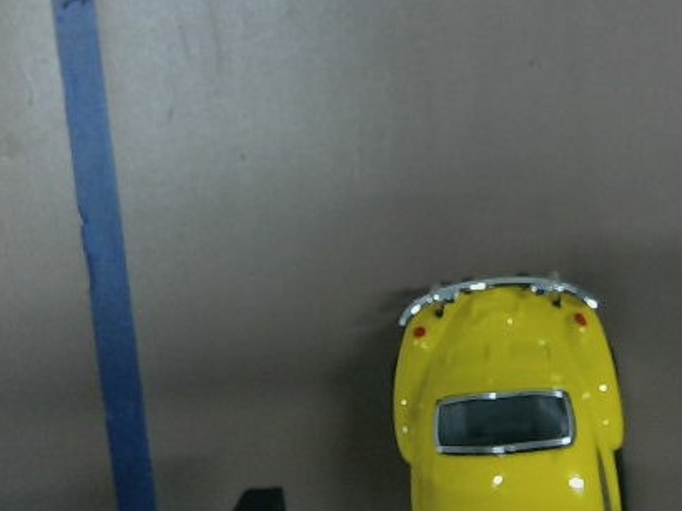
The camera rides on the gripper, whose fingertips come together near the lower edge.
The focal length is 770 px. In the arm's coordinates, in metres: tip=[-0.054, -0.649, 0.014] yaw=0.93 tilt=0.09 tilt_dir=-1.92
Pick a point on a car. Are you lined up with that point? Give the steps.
Car: at (509, 425)
Going straight down, the gripper lands at: (513, 508)
Offset right in the image ≈ -0.001 m
Offset up in the image ≈ 0.024 m
Image right, in the arm's axes = (cos(yaw), sin(yaw)) = (cos(0.93), sin(0.93)) = (0.598, 0.802)
Image up, in the arm's axes = (-sin(yaw), cos(yaw)) = (-0.802, 0.598)
Move = offset right × image right + offset up × image up = -0.001 × (0.598, 0.802) + 0.024 × (-0.802, 0.598) = (-0.020, 0.014) m
Target = tip + move = (-0.054, -0.649) + (-0.020, 0.014) = (-0.074, -0.635) m
Length of the move = √((-0.020)² + 0.014²) = 0.024 m
Lined up (within 0.02 m)? 0.024 ≥ 0.02, so no
